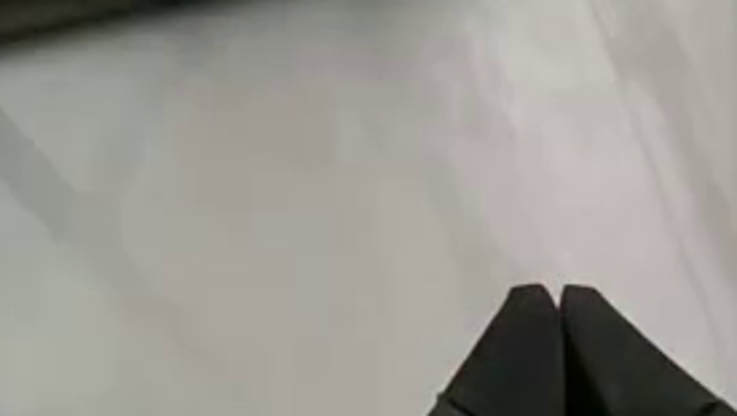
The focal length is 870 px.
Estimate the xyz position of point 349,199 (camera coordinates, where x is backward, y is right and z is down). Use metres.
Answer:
(-0.519, -0.009, -0.005)

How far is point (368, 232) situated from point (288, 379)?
0.10 metres

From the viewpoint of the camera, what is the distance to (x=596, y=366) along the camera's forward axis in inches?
3.17

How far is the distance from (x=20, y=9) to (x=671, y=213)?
1.674 feet

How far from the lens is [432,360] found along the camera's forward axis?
1.459 feet

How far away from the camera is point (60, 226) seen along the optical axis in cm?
56.6

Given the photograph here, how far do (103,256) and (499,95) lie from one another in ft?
0.85

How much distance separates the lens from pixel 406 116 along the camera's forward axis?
0.55m

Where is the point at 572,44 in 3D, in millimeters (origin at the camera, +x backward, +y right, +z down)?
(-543, 132, -105)

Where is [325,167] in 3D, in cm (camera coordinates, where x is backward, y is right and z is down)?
(-53.7, -2.4, -2.5)

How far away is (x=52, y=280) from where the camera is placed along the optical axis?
54.2cm

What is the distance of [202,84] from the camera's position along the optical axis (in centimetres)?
60.9

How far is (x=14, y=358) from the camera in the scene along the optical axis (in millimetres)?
516

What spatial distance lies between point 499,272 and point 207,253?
175mm

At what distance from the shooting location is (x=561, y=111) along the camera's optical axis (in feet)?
1.69

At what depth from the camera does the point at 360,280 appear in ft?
1.59

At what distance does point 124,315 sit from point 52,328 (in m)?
0.04

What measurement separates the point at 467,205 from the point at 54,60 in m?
0.35
